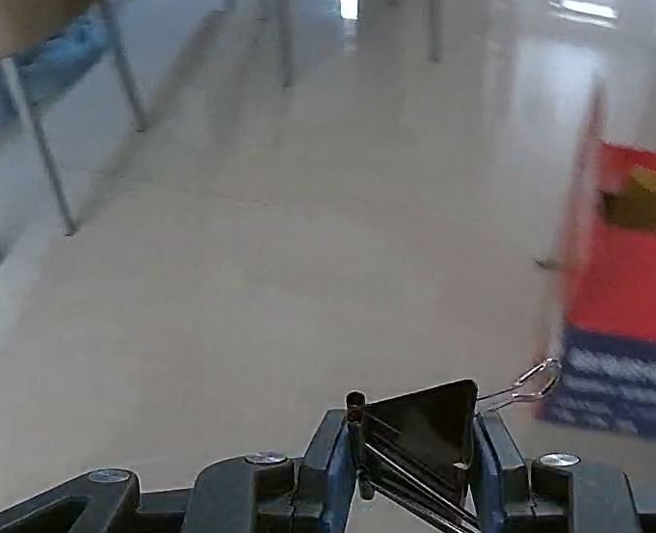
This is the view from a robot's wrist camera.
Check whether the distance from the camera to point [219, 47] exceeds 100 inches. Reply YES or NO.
NO
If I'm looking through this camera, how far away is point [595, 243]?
84.9 centimetres
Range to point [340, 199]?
136.9 centimetres
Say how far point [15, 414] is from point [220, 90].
91.0 centimetres
